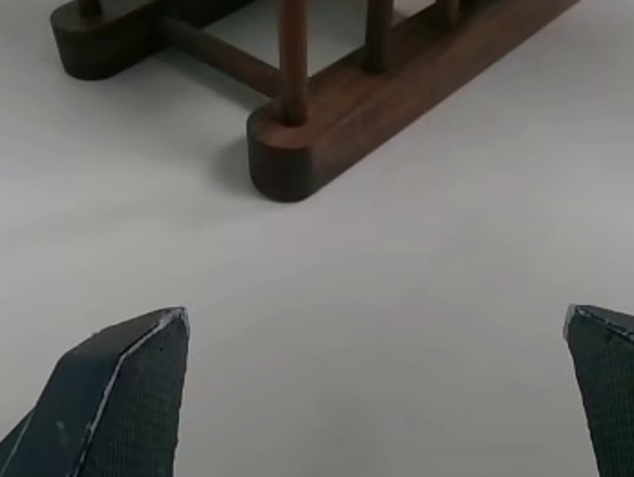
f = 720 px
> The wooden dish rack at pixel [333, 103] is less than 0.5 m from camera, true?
yes
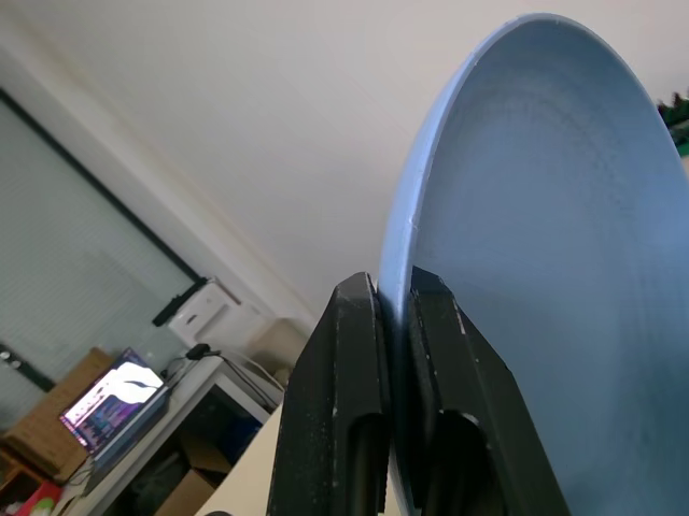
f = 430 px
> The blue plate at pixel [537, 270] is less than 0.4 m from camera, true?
yes
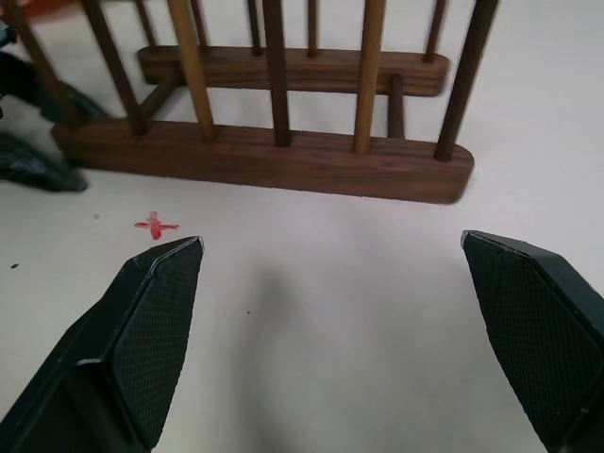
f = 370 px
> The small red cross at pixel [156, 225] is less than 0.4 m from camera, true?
yes
